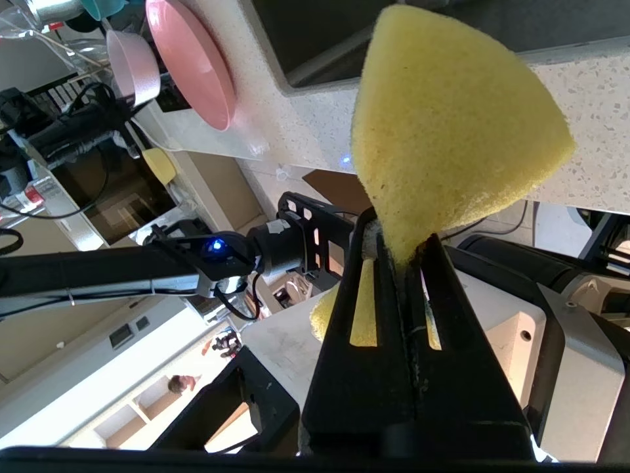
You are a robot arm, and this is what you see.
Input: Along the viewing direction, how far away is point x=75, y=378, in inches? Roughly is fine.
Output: 125 in
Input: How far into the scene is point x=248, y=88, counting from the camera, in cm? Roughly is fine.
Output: 59 cm
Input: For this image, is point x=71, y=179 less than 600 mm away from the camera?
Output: no
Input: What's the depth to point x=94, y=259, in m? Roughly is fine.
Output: 0.58 m
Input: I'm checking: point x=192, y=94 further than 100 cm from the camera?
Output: no
